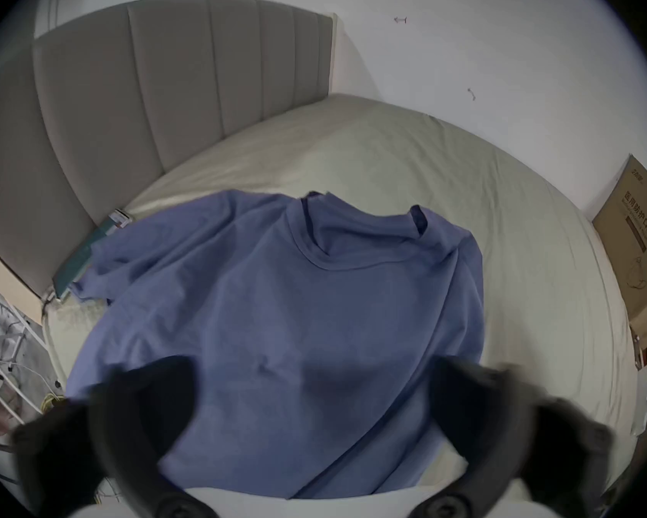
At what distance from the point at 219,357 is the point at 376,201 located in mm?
260

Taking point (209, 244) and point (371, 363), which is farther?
point (209, 244)

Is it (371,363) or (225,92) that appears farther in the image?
(225,92)

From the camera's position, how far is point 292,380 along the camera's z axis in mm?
146

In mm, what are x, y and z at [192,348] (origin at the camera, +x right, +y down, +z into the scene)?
(-106, 73, 147)

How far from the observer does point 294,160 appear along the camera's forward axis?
34.3 cm

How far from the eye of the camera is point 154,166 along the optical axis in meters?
0.286

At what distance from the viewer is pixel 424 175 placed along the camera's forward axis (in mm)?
354

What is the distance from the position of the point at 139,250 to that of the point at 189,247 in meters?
0.073

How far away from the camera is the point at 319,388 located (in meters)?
0.142

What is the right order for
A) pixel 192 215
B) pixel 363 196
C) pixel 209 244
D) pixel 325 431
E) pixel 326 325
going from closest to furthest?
pixel 325 431 < pixel 326 325 < pixel 209 244 < pixel 192 215 < pixel 363 196

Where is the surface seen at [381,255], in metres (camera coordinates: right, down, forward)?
(0.058, -0.004, 0.212)

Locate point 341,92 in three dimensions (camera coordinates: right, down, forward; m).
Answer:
(0.089, -0.745, 0.792)

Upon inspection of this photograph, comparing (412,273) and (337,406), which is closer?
(337,406)

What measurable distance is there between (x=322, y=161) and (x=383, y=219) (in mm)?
198

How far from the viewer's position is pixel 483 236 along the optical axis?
27.1cm

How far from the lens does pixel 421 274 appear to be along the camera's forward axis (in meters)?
0.206

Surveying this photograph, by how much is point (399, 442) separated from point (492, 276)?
0.731 ft

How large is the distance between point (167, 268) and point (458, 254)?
0.305 meters

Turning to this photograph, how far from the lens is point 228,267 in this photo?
19.7 cm

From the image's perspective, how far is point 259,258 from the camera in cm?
20.0

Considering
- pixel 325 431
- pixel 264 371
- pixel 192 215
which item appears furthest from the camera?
pixel 192 215

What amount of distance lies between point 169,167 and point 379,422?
0.479 metres
